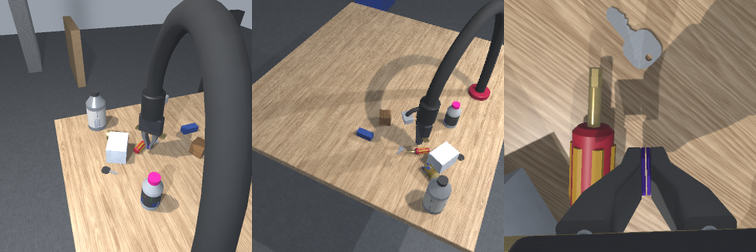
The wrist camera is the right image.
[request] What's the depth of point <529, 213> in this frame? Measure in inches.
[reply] Point <529, 213> sits about 6.3 in away.
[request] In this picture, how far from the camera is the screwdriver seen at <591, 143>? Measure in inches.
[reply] 5.7 in.
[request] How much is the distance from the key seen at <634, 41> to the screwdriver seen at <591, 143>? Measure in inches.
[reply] Around 2.4 in.
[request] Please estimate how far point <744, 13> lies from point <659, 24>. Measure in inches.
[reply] About 1.9 in.
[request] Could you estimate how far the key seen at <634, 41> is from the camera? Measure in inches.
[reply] 5.9 in or so.
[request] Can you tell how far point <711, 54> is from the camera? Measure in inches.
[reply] It's 6.1 in away.
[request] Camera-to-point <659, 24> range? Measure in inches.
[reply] Point <659, 24> sits about 5.9 in away.
